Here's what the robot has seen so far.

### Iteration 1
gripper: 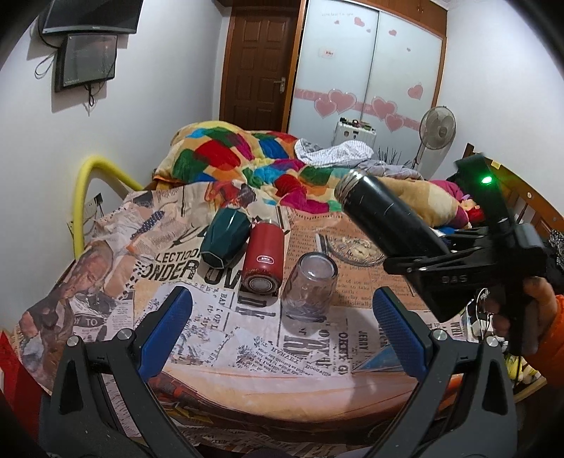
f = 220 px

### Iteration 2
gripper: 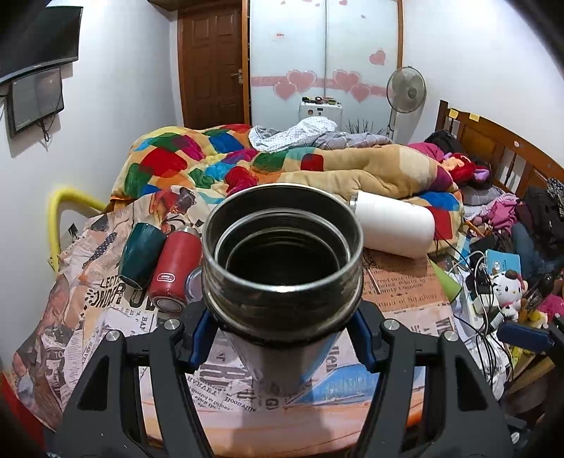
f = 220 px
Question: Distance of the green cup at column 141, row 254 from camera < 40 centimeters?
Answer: yes

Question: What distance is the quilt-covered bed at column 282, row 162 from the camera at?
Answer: About 75.9 centimeters.

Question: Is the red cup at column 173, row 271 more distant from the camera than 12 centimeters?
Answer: yes

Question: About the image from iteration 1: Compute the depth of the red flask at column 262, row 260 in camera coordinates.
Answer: Close to 29.5 centimeters.

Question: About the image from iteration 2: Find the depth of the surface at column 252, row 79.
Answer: 168.3 centimeters, roughly.

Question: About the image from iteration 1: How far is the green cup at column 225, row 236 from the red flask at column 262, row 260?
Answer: About 7.8 centimeters apart.

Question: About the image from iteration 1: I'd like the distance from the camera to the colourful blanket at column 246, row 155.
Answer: 85.4 centimeters.

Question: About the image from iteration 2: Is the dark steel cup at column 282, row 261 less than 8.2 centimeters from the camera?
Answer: no

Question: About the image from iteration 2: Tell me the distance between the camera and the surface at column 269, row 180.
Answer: Close to 69.1 centimeters.

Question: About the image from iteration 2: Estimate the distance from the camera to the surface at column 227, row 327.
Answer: Somewhere near 7.3 centimeters.

